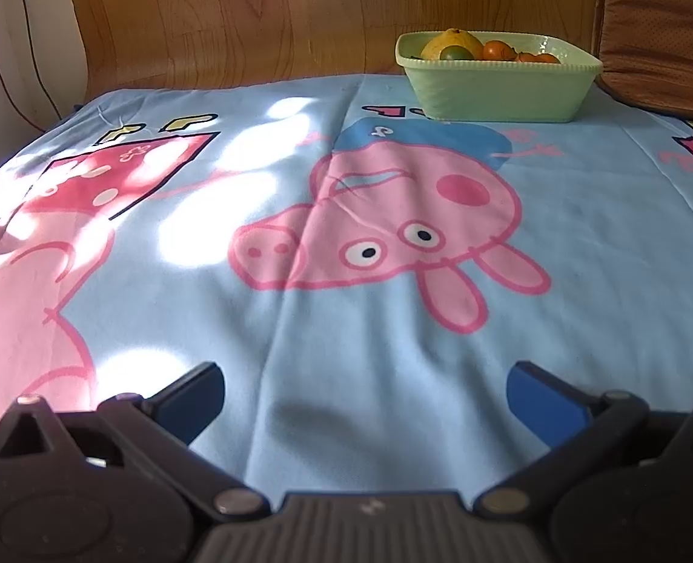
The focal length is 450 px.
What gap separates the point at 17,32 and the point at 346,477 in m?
0.77

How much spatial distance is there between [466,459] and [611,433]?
0.249ft

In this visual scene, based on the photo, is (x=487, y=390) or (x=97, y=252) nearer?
(x=487, y=390)

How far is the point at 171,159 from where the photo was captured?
1.130 ft

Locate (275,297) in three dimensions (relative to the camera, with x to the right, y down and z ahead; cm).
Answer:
(-3.3, 0.8, 20.7)

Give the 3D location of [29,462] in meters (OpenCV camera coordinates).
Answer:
(-0.056, 0.032, 0.060)

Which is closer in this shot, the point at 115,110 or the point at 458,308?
the point at 458,308

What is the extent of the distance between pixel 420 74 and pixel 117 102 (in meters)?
0.40

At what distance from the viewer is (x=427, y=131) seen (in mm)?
324

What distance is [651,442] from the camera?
0.243ft

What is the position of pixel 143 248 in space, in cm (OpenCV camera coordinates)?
(-12.2, -1.8, 25.1)

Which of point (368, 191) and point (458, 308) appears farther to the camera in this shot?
point (368, 191)

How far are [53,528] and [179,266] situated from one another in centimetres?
19.7

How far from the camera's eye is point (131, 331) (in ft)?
0.67

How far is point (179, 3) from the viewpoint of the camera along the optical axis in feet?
1.56

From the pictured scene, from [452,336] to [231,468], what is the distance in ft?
0.33

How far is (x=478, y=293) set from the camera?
0.20 meters

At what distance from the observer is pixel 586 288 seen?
0.618 ft

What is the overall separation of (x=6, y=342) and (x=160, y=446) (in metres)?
0.21

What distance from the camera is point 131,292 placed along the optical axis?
0.22m

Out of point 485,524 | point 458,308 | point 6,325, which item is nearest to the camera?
point 485,524

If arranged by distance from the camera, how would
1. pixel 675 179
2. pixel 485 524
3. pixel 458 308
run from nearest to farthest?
pixel 485 524
pixel 458 308
pixel 675 179

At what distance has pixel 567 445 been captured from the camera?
7.1cm
